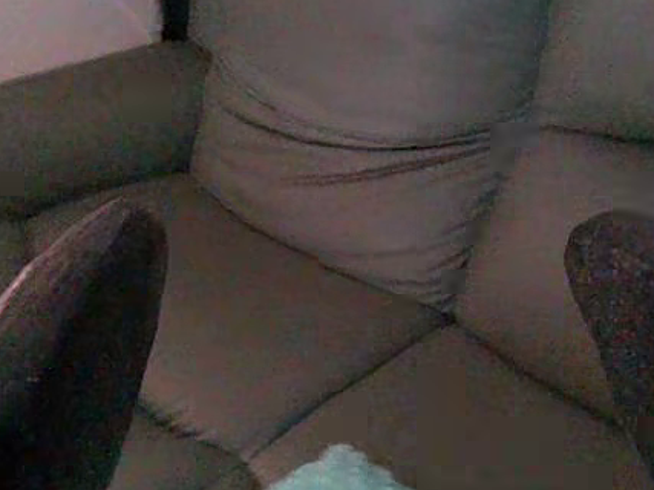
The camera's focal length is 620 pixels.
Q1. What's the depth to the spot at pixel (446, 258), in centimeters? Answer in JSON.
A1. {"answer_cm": 66.8}

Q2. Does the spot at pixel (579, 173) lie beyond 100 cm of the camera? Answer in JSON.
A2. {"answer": false}

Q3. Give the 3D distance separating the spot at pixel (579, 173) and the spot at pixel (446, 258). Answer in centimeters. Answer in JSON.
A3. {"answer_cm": 16.6}

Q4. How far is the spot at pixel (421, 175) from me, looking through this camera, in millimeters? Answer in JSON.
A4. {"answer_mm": 656}

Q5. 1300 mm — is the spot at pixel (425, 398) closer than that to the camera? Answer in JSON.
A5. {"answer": true}

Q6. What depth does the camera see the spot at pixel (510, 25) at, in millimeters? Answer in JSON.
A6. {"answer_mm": 580}

